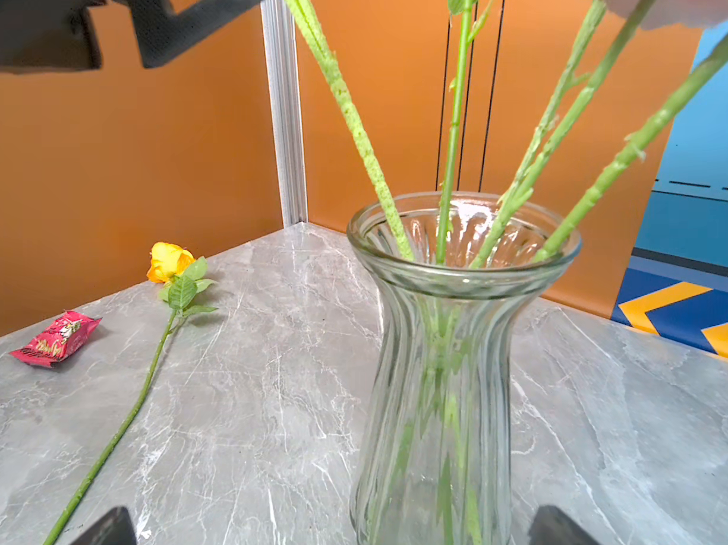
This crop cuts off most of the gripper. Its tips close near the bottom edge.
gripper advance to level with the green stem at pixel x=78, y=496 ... 159 mm
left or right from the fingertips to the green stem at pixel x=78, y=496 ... left
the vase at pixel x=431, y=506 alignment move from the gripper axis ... right by 55 mm; down by 101 mm
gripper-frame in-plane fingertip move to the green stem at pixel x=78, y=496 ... left by 199 mm; down by 189 mm
